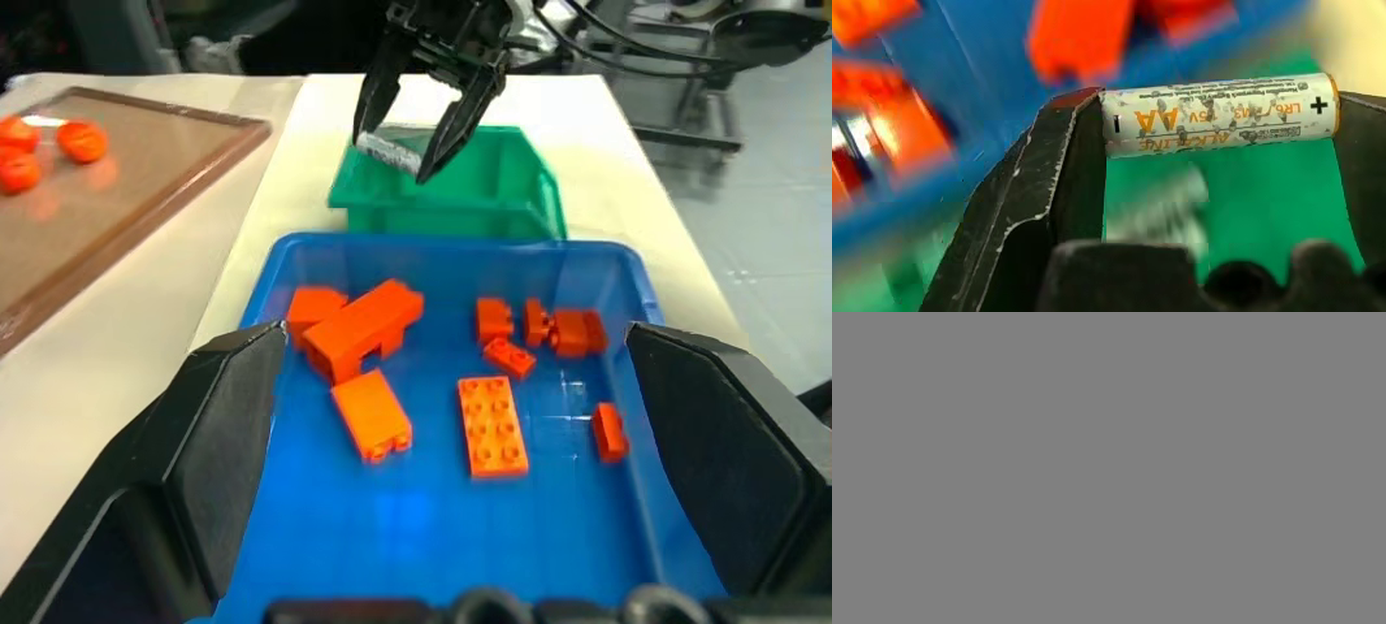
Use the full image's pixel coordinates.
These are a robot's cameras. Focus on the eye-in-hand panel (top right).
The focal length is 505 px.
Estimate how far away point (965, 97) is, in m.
0.18
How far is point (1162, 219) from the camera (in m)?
0.16
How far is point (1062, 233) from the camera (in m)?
0.07
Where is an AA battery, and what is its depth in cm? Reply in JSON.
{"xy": [1220, 118], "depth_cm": 9.7}
